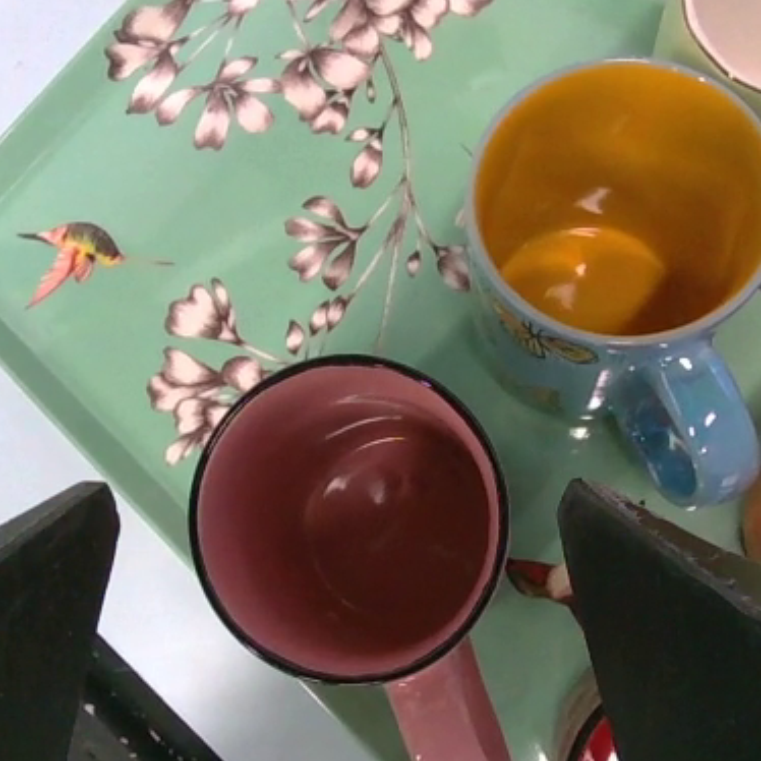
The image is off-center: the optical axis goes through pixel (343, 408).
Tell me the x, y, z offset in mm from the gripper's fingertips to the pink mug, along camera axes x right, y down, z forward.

4, 26, 170

